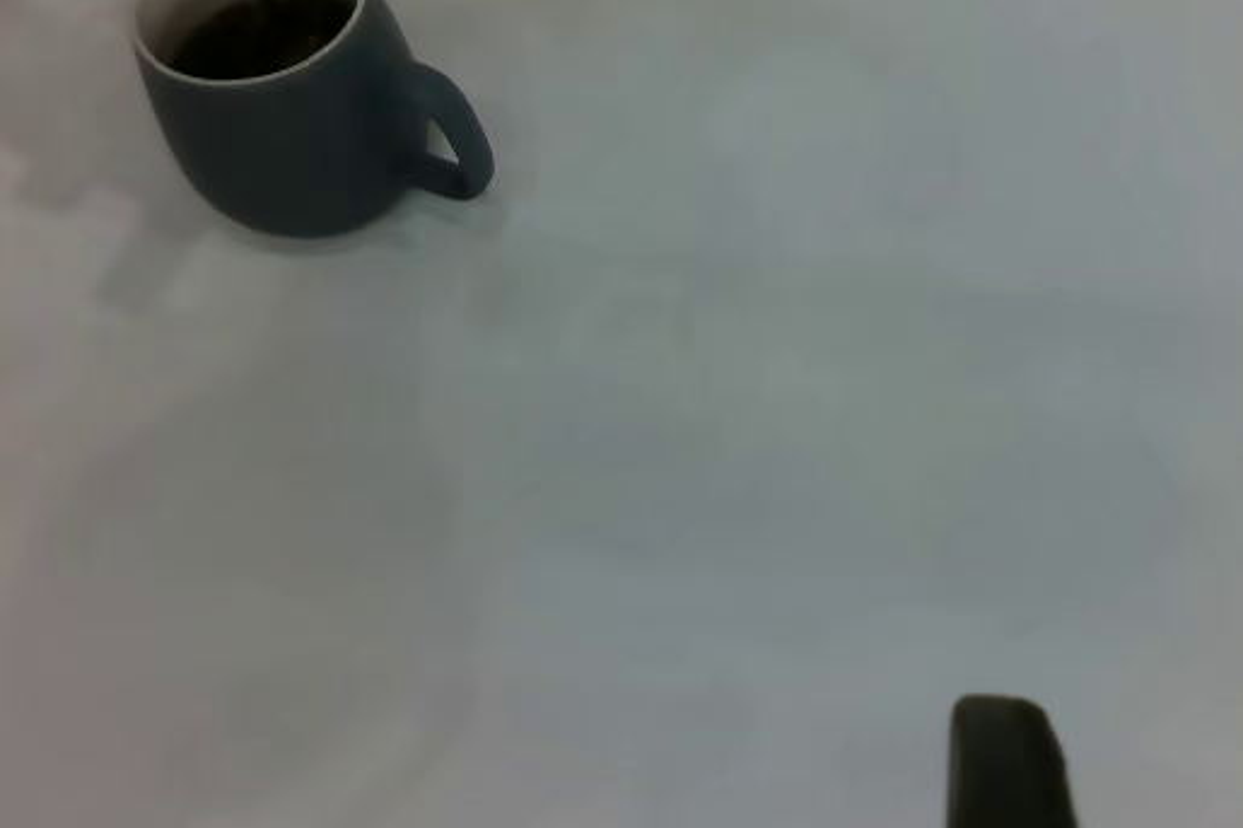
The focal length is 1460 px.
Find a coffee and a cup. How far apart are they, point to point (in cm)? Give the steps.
Coffee: pixel (254, 39), depth ≈ 54.5 cm
Cup: pixel (302, 153), depth ≈ 52.5 cm
Difference in the image plane ≈ 5.1 cm
Depth difference = 54.5 - 52.5 = 2.0 cm
Straight-line distance = √(difference in the image plane² + depth difference²) = √(5.1² + 2.0²) = 5.5 cm
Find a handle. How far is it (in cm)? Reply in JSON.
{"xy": [438, 95], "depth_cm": 52.8}
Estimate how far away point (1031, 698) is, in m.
0.48
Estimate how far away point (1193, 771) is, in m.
0.47
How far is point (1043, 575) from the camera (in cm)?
49.8
